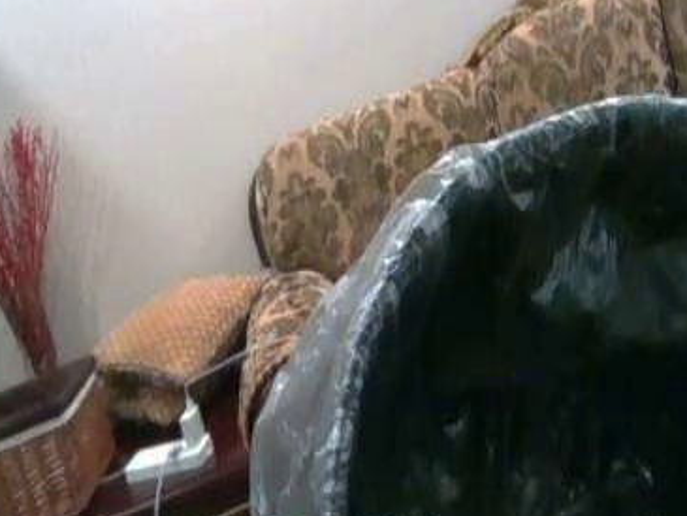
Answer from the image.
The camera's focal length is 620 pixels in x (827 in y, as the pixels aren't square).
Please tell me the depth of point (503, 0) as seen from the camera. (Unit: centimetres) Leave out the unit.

214.7

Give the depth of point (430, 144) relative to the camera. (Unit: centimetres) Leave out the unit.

185.9

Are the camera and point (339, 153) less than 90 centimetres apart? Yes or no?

No

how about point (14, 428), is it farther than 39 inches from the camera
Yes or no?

Yes

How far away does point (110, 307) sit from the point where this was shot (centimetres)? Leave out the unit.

205.4

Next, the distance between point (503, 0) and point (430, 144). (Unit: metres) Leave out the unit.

0.557

